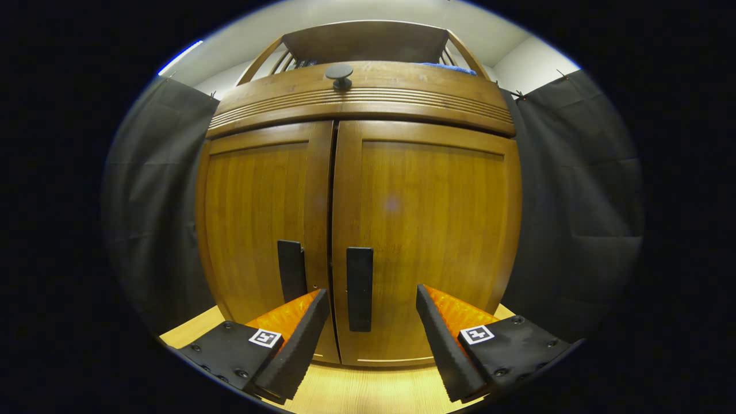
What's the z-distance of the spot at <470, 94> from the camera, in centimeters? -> 21.7 cm from the camera.
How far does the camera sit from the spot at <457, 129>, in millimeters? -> Roughly 211 mm.
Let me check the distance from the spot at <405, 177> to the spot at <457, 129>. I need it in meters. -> I'd say 0.113 m.
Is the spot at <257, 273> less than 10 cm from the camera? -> no
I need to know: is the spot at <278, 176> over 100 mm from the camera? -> yes
